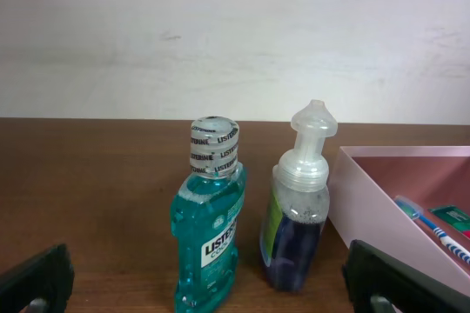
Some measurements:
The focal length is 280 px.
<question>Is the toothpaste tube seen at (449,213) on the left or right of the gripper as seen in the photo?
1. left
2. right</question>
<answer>2</answer>
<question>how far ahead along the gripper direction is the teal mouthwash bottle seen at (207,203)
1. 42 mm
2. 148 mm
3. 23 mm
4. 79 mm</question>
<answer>4</answer>
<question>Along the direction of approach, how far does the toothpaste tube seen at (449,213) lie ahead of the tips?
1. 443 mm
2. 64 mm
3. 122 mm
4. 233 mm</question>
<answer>4</answer>
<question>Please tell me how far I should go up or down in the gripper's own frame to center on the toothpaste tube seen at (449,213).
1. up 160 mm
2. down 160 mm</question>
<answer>2</answer>
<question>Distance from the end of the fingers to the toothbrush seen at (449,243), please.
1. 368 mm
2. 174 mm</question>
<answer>1</answer>
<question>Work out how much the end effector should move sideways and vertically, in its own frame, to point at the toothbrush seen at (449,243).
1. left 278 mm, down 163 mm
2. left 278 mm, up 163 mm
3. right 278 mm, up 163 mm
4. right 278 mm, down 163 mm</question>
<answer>4</answer>
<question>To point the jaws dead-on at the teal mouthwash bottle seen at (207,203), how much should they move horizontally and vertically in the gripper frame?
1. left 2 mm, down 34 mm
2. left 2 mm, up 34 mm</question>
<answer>1</answer>
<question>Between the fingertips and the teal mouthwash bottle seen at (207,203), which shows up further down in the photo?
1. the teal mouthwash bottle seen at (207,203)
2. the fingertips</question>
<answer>2</answer>
